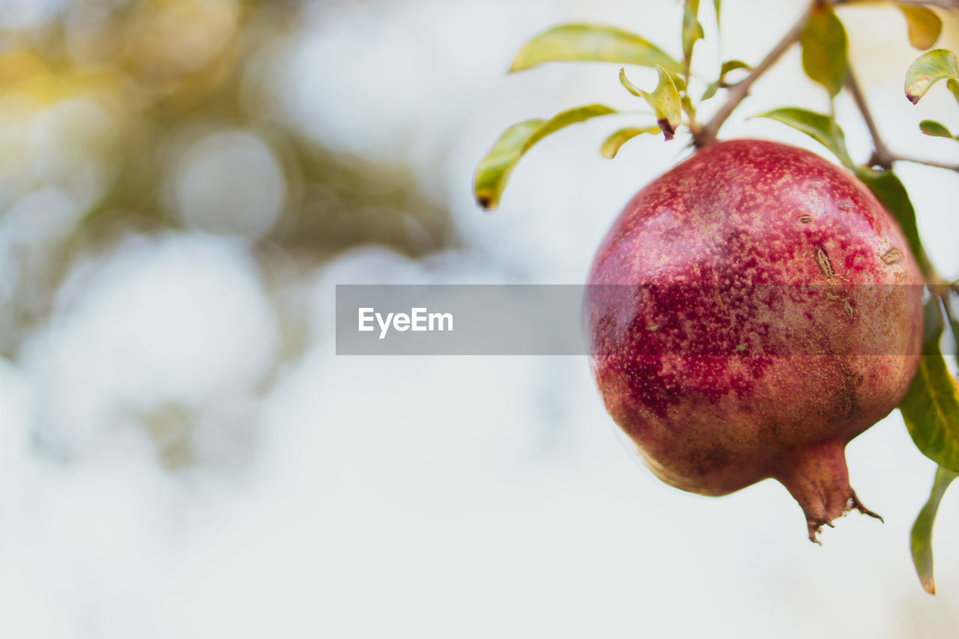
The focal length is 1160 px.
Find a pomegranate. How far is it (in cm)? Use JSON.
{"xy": [754, 321], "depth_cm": 26.8}
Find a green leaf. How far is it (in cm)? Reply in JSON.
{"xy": [592, 47], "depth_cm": 33.8}
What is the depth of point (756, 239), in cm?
27.3
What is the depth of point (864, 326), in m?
0.272
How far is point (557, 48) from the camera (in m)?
0.334
